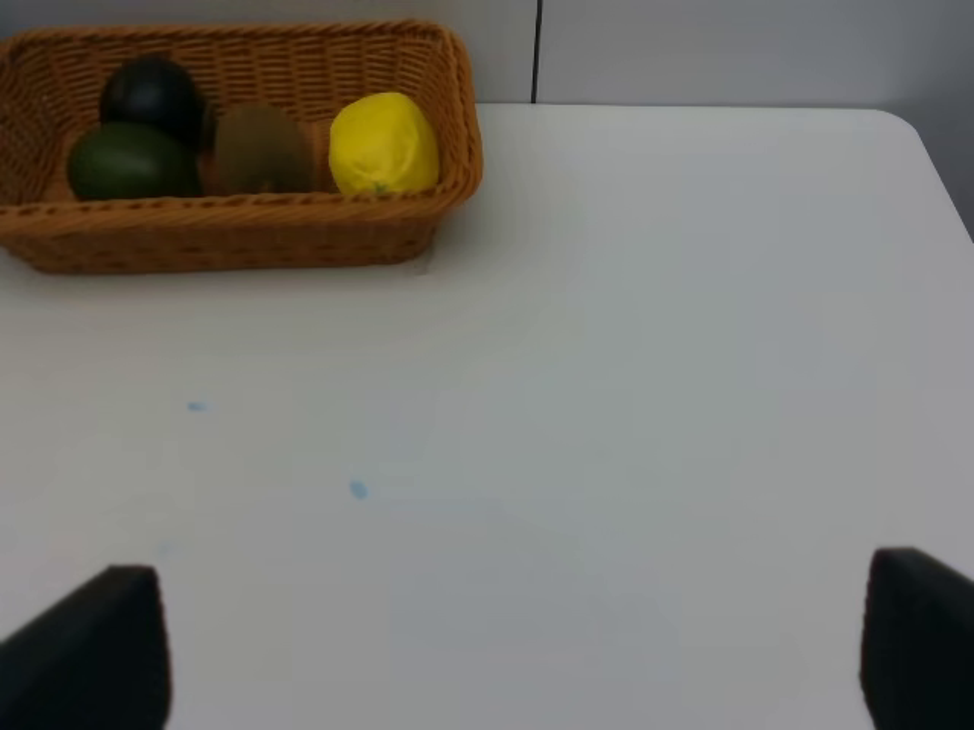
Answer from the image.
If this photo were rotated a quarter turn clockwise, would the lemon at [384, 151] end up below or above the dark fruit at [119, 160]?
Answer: Below.
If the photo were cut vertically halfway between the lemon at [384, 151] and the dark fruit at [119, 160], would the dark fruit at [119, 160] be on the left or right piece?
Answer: Left.
